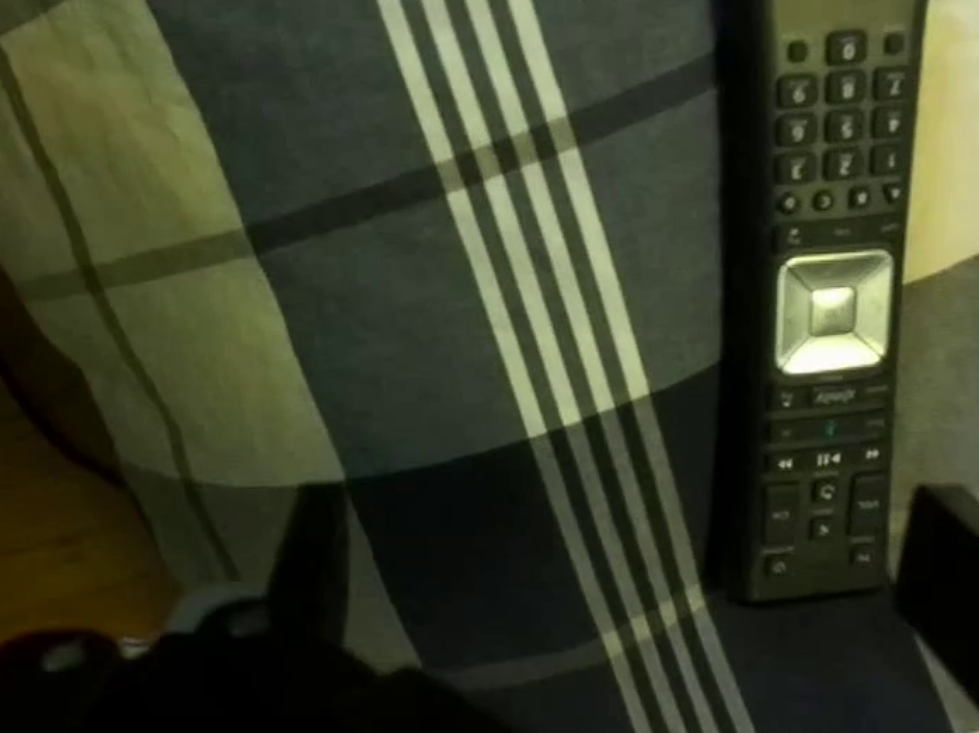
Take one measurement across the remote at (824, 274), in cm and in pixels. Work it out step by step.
True span ≈ 4.7 cm
Endpoints: (724, 273), (899, 275)
Apparent span = sqrt((899 - 724)^2 + (275 - 273)^2) = 175 px
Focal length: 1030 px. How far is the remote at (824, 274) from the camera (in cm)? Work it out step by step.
Distance = focal length * true span / apparent span = 1030 * 4.7 / 175 = 27.7 cm
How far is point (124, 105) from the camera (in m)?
0.30
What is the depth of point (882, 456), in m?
0.30
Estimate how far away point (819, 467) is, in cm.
30.1
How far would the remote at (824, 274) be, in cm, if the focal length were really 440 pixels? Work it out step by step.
Distance = focal length * true span / apparent span = 440 * 4.7 / 175 = 11.8 cm
